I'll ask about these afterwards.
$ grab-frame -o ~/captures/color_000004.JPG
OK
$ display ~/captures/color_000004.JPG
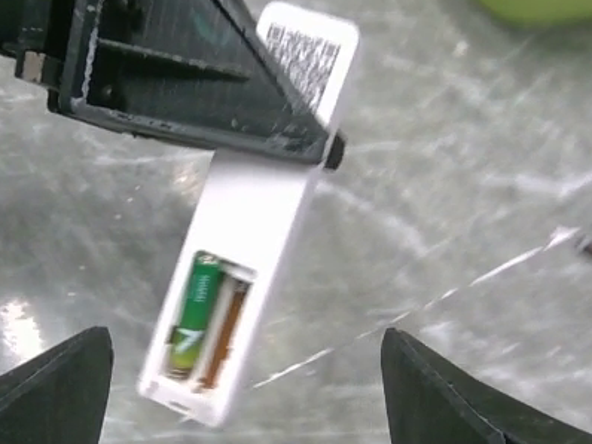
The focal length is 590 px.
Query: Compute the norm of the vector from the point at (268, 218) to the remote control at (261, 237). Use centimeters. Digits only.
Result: 0.7
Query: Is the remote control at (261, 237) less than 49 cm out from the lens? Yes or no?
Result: yes
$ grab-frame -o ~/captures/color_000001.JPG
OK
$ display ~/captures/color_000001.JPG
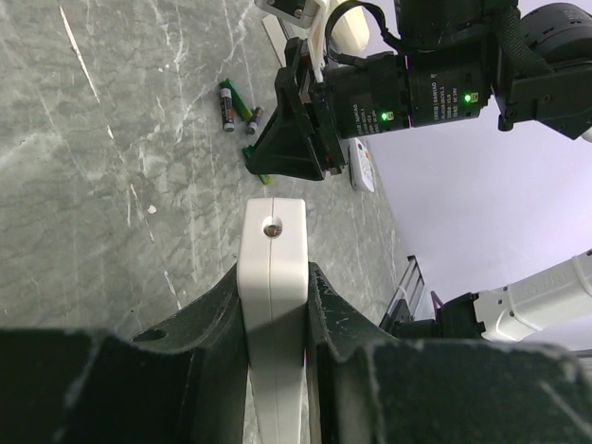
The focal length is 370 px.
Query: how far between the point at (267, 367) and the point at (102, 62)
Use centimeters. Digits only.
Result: 23.7
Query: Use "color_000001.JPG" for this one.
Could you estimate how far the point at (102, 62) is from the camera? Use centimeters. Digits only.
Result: 25.1
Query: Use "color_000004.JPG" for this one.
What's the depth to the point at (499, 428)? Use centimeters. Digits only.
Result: 8.3
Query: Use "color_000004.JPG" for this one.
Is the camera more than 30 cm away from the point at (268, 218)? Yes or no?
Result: no
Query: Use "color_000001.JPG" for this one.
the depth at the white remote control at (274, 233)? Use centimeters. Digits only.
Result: 10.9
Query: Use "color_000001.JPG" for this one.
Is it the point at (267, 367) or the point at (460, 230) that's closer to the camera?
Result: point at (267, 367)
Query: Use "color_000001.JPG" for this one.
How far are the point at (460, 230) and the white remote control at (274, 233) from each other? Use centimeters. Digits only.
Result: 75.4
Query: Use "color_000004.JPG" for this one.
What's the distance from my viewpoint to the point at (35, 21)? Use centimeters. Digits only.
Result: 18.9
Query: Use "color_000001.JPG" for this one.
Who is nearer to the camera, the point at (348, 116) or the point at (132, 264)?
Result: point at (132, 264)
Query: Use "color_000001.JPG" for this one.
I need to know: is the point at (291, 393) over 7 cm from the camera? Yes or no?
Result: yes
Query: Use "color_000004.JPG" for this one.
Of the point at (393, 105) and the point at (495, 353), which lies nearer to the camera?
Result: point at (495, 353)
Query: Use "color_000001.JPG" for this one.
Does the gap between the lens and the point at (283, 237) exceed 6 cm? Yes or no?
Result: yes
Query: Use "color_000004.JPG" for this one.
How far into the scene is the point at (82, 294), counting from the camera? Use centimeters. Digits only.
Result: 38.9
